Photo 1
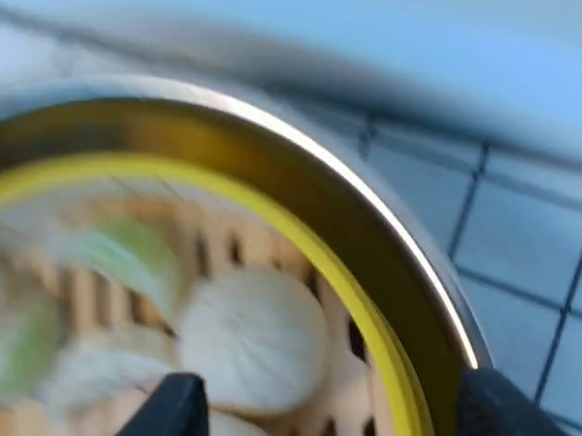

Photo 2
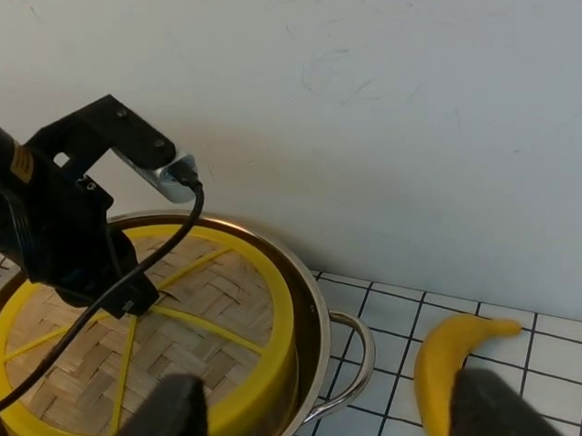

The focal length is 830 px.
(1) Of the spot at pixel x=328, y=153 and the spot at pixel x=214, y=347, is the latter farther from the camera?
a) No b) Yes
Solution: a
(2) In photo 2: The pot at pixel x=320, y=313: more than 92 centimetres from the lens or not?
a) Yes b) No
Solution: b
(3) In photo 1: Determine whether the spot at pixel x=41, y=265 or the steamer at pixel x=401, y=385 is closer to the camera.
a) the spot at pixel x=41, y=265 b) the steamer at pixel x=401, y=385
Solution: b
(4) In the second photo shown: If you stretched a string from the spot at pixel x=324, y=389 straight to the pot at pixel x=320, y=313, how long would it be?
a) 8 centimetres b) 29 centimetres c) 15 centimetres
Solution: a
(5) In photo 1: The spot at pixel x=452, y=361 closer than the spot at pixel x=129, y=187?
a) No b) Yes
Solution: b
